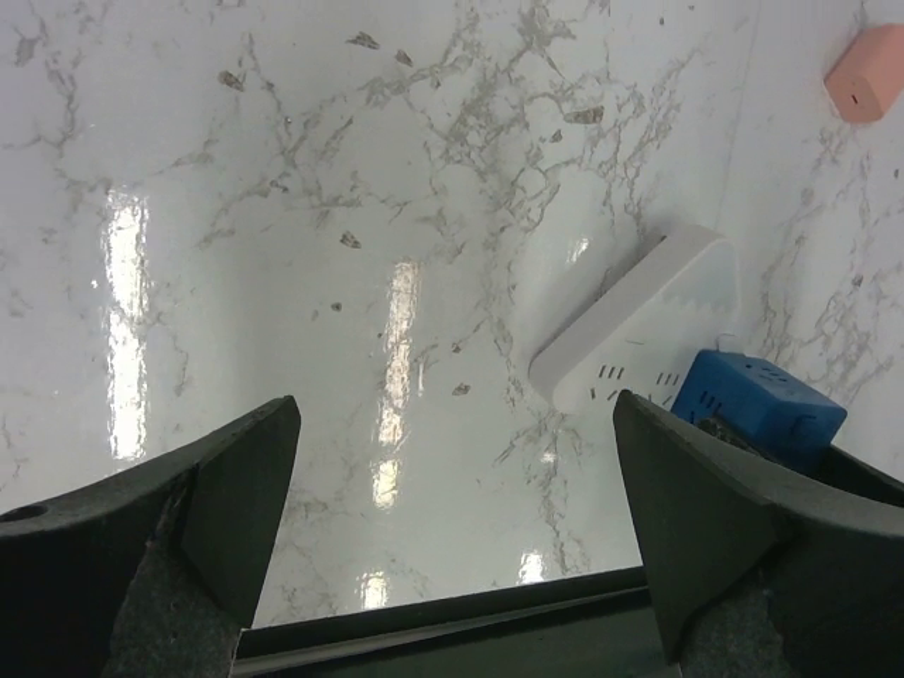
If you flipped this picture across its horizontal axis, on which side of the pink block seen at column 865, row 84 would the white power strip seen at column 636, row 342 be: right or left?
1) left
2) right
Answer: 1)
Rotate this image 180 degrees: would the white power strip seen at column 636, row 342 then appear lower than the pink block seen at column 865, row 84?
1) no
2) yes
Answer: 1)
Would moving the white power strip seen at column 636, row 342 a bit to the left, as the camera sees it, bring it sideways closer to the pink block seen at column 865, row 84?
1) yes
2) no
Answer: 2)
